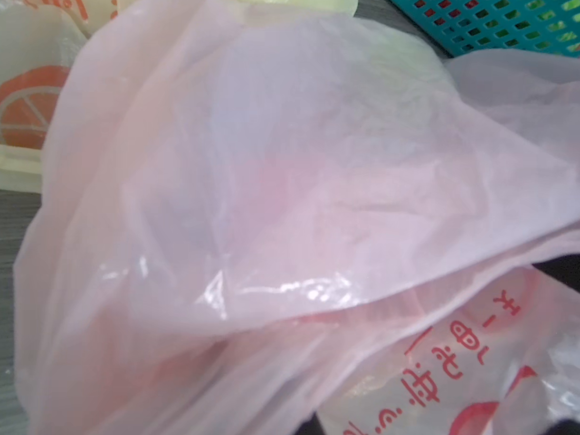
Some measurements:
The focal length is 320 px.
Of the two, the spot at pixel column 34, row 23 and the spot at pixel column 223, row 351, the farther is the spot at pixel column 34, row 23.
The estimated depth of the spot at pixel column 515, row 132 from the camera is 11.1 cm.
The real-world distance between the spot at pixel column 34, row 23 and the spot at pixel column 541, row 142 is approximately 19.6 cm.
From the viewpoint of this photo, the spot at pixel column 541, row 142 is 10.9 cm away.
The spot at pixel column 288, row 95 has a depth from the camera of 8.4 cm.
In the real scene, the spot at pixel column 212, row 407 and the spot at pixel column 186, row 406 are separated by 0.6 cm, point to point.
